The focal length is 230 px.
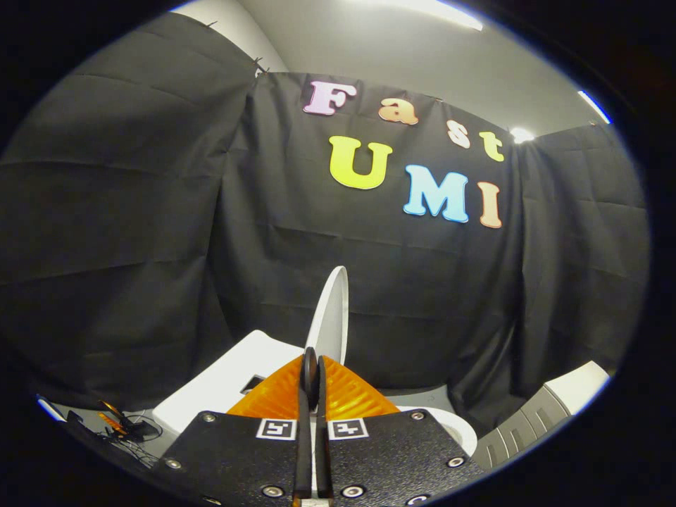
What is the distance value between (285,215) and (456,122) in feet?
4.56

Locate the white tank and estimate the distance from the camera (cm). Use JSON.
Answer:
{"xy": [220, 384], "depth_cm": 26.5}

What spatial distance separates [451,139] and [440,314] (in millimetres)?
1223

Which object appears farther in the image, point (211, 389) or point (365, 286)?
point (365, 286)

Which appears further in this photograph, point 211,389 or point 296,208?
point 296,208

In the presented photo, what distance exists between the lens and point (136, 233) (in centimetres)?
51.2

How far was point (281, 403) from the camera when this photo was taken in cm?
7.9

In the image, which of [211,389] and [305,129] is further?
[305,129]

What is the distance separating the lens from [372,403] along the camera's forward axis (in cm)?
8.0

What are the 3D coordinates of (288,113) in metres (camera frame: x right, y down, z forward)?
(-0.251, -0.900, 1.036)

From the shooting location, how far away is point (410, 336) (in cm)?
110.7

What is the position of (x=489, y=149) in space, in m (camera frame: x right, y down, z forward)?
(1.078, -0.840, 1.202)

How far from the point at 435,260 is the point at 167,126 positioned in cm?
136.2

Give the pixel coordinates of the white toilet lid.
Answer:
(334,310)

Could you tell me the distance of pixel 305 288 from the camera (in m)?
1.06

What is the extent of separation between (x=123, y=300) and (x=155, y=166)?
0.51 metres

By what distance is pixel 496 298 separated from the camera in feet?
3.73

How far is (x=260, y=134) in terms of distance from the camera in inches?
37.85

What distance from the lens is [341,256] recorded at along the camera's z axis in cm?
108.7
